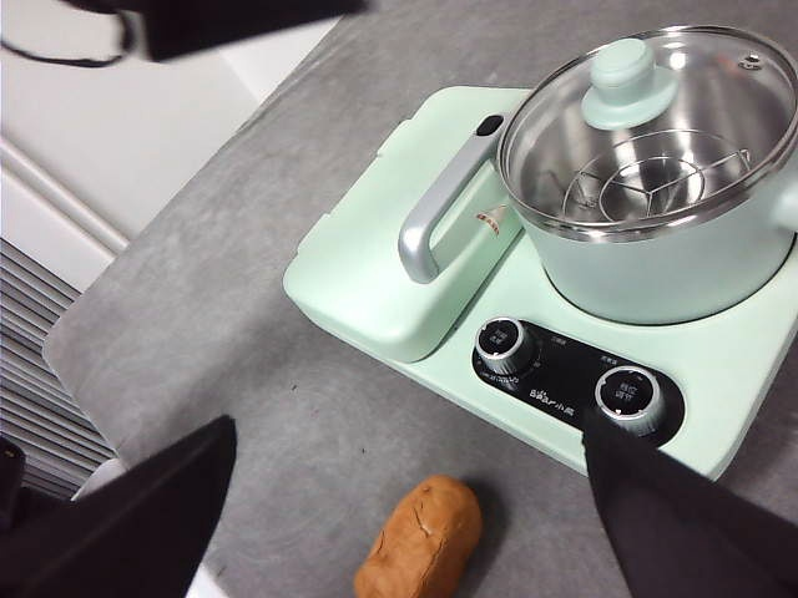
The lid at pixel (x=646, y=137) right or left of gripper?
right
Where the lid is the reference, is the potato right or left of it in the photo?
left
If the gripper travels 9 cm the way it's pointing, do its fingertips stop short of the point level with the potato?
yes
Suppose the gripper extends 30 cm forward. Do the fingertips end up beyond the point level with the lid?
yes
